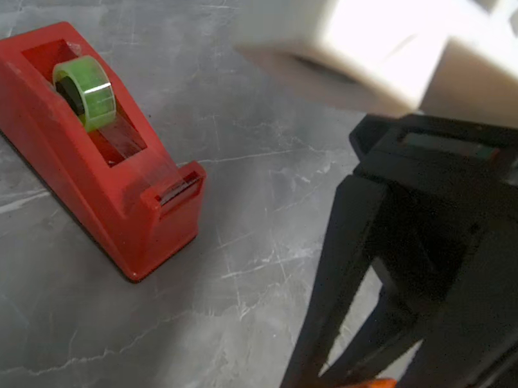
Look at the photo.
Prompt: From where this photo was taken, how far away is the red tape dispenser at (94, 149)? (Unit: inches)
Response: 9.8 inches

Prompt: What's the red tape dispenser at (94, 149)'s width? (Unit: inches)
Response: 3.1 inches

